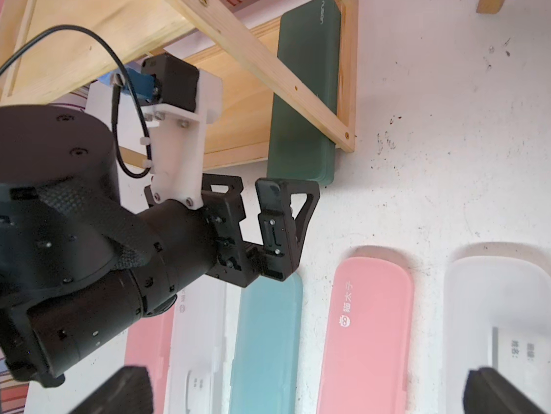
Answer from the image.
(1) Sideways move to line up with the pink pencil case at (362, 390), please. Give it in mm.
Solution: 42mm to the right.
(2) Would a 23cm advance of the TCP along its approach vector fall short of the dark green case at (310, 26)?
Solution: Yes.
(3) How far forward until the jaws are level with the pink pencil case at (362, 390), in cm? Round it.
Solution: Approximately 12cm.
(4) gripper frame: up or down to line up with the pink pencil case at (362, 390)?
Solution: Down.
